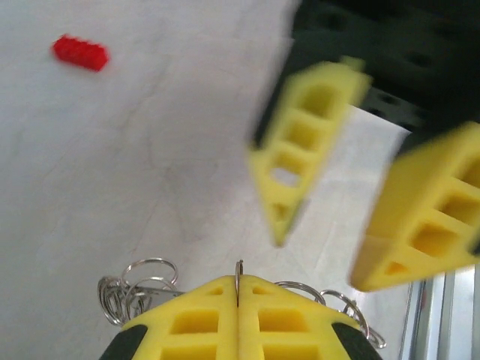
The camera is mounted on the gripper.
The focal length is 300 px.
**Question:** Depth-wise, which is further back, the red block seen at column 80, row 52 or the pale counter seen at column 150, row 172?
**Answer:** the red block

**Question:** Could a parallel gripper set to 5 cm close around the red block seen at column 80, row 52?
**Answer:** yes

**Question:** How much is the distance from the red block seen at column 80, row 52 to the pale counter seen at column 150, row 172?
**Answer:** 8.1 in

